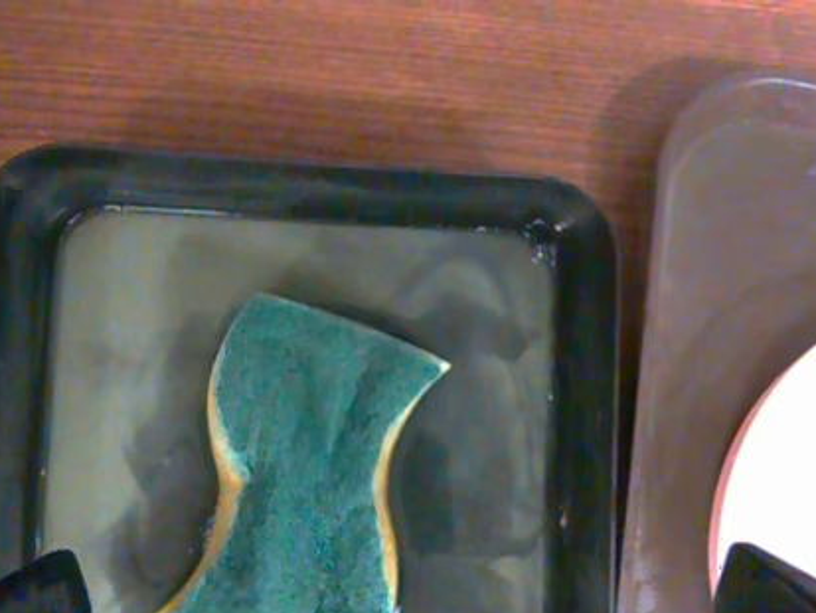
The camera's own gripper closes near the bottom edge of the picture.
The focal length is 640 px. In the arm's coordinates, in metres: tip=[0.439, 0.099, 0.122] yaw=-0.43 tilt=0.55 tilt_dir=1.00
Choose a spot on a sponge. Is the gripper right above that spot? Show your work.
Sponge: at (303, 503)
Going straight down, the gripper lands at: (373, 497)
Error right in the image ≈ -0.020 m
Error up in the image ≈ -0.002 m
Image right, in the arm's axes = (cos(yaw), sin(yaw)) = (cos(-0.43), sin(-0.43)) = (0.909, -0.417)
Image up, in the arm's axes = (-sin(yaw), cos(yaw)) = (0.417, 0.909)
Move = error right · image right + error up · image up = -0.020 · (0.909, -0.417) + (-0.002) · (0.417, 0.909) = (-0.019, 0.007) m
Goal = tip + move = (0.439, 0.099) + (-0.019, 0.007) = (0.420, 0.106) m
Length of the move = √((-0.019)² + 0.007²) = 0.02025 m
Lined up (within 0.02 m)? 0.02025 ≥ 0.02, so no
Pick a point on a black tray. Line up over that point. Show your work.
Black tray: at (6, 398)
Going straight down, the gripper lands at: (373, 497)
Error right in the image ≈ -0.111 m
Error up in the image ≈ 0.029 m
Image right, in the arm's axes = (cos(yaw), sin(yaw)) = (cos(-0.43), sin(-0.43)) = (0.909, -0.417)
Image up, in the arm's axes = (-sin(yaw), cos(yaw)) = (0.417, 0.909)
Move = error right · image right + error up · image up = -0.111 · (0.909, -0.417) + 0.029 · (0.417, 0.909) = (-0.089, 0.073) m
Goal = tip + move = (0.439, 0.099) + (-0.089, 0.073) = (0.350, 0.172) m
Length of the move = √((-0.089)² + 0.073²) = 0.115 m
Already lined up (within 0.02 m)? 0.115 ≥ 0.02, so no
